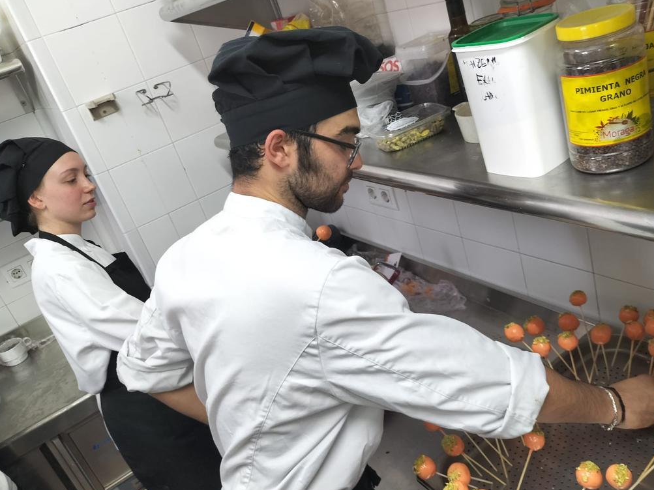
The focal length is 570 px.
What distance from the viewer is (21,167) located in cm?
171

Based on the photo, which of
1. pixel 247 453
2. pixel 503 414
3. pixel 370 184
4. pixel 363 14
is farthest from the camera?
pixel 370 184

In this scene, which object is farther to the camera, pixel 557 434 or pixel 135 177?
pixel 135 177

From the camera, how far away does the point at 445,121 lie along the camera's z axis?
1.35 metres

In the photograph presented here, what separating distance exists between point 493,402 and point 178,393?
797mm

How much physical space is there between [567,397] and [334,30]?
68 cm

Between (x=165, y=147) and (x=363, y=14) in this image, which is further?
(x=165, y=147)

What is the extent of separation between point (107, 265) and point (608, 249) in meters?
1.43

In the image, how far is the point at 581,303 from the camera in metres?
1.21

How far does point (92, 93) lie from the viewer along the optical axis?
1949 mm

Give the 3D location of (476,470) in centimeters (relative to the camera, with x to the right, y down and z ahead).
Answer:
(29, 43, 108)

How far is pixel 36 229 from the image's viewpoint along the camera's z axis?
1797 mm

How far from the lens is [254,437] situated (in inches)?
37.2

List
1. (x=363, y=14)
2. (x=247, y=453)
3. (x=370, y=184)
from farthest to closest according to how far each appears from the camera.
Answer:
(x=370, y=184) > (x=363, y=14) > (x=247, y=453)

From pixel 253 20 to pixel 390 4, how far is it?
0.71 m

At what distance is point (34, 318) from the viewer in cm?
246

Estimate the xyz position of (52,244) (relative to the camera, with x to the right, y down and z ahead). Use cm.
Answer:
(-79, 0, 167)

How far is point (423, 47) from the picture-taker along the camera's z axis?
1333 mm

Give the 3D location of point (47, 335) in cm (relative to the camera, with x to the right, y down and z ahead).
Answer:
(-117, 38, 244)

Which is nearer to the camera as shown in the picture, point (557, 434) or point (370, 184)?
point (557, 434)

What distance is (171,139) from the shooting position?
214cm

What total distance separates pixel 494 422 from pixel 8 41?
217 centimetres

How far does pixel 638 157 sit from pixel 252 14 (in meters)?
1.57
